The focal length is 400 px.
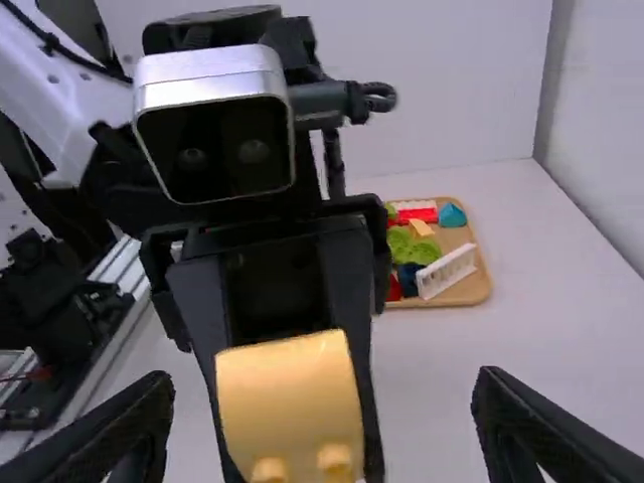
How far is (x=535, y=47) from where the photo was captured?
26.92 inches

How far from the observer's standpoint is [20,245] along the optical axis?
0.373m

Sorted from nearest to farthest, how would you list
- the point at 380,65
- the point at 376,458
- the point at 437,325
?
1. the point at 376,458
2. the point at 437,325
3. the point at 380,65

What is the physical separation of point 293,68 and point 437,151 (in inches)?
29.40

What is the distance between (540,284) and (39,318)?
0.588 m

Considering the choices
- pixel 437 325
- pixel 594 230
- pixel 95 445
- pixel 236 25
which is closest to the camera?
pixel 95 445

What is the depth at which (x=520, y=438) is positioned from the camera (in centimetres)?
7.3

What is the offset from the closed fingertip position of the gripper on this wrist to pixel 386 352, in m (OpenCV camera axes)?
(0.074, 0.089, 0.366)

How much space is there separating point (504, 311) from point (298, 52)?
0.454 m

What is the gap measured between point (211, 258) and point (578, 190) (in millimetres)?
725

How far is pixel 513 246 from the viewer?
582mm

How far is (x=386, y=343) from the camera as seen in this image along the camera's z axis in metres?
0.472

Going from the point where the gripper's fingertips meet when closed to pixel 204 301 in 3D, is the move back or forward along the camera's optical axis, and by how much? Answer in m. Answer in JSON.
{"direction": "forward", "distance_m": 0.035}

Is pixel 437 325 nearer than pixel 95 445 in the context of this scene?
No

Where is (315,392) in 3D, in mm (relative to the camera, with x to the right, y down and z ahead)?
(-2, 33, 89)

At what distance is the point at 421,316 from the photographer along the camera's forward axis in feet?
1.634

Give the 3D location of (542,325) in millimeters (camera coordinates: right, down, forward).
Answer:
(256, 92, 457)

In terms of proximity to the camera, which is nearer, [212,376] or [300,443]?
[300,443]

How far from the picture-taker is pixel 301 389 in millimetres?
89

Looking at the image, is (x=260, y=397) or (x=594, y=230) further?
(x=594, y=230)

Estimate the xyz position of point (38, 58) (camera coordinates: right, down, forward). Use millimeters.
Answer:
(-167, -110, 229)

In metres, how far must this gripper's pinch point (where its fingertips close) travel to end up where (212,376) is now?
0.040

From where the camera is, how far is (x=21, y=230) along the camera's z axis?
0.375m

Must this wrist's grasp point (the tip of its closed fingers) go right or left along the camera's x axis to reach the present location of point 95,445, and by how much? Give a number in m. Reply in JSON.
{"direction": "left", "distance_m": 0.038}

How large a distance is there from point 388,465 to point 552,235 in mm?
423

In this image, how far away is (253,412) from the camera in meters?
0.087
